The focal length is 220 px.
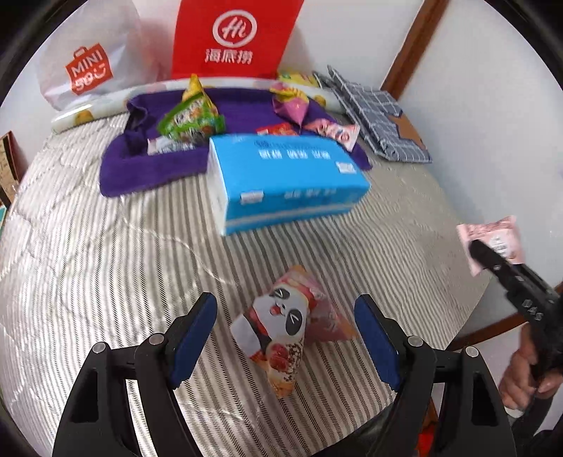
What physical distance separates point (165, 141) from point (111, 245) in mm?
134

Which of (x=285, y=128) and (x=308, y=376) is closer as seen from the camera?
(x=308, y=376)

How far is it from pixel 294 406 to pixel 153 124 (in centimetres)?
39.2

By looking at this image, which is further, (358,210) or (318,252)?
(358,210)

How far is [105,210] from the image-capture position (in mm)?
170

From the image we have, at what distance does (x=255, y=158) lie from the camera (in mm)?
179

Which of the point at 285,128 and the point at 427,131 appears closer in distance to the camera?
the point at 285,128

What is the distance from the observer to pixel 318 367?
0.507 feet

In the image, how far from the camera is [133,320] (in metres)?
0.131

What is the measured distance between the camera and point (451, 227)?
35.0 cm

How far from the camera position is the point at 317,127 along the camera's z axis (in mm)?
319

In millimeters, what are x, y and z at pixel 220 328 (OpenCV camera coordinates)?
(-50, 69, 153)

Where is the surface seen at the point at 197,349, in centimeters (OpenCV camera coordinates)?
(-3.8, 4.7, 7.9)

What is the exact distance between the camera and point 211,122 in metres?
0.188

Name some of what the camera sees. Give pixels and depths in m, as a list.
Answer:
- blue tissue pack (282, 176): 0.177 m
- panda snack packet (282, 327): 0.117 m
- striped bed (106, 246): 0.153 m

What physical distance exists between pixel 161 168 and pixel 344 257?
0.215 metres

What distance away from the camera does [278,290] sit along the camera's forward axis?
0.130 m

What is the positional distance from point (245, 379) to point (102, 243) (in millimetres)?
179
